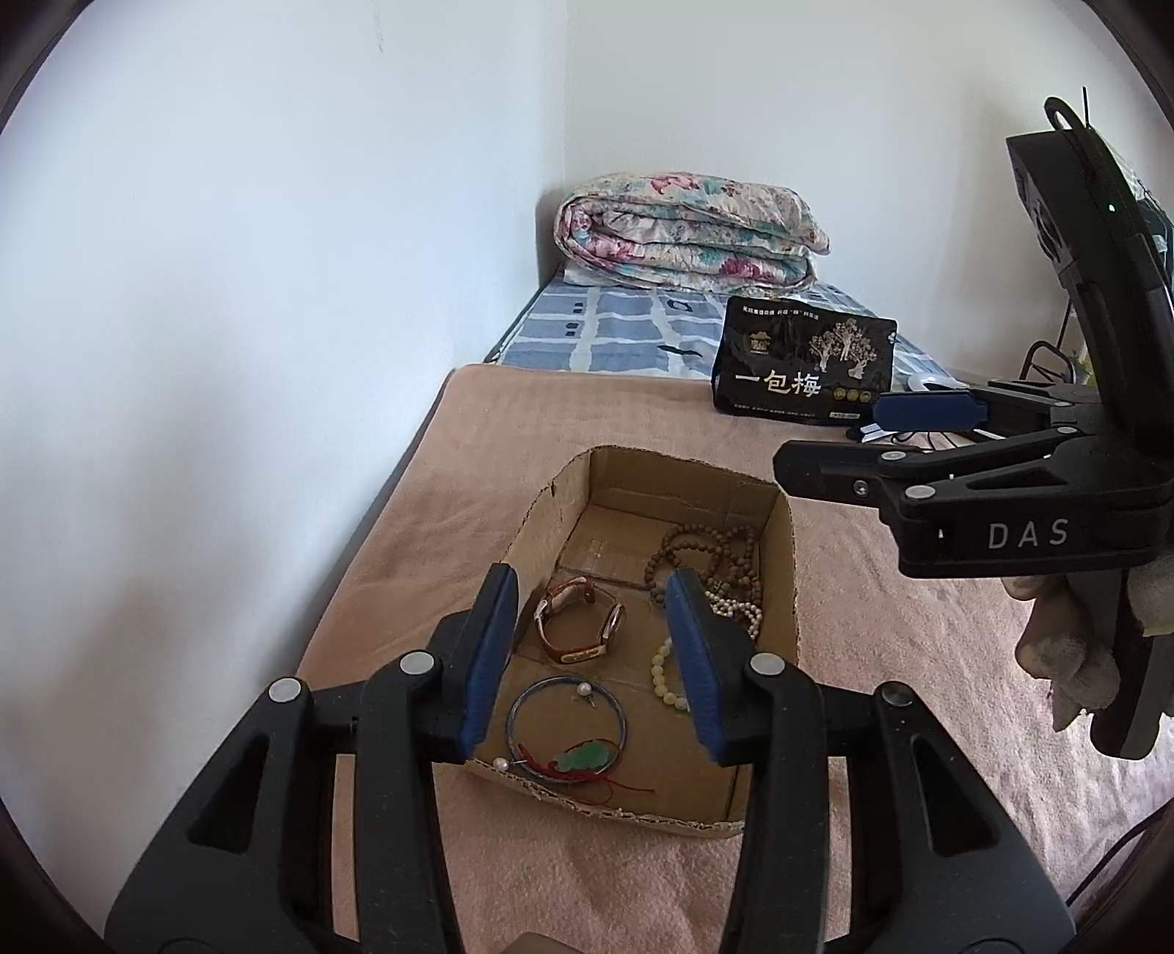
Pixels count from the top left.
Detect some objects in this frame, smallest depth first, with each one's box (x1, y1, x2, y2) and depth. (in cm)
bangle bracelet: [495, 674, 627, 785], 21.1 cm
green jade pendant: [553, 740, 614, 773], 21.2 cm
bangle bracelet: [533, 576, 625, 665], 29.2 cm
white pearl bracelet: [706, 591, 762, 641], 29.3 cm
brown bead bracelet: [643, 523, 762, 609], 31.5 cm
cardboard box: [467, 447, 798, 837], 37.7 cm
black snack bag: [711, 293, 897, 425], 49.7 cm
folded floral quilt: [555, 172, 829, 296], 103.5 cm

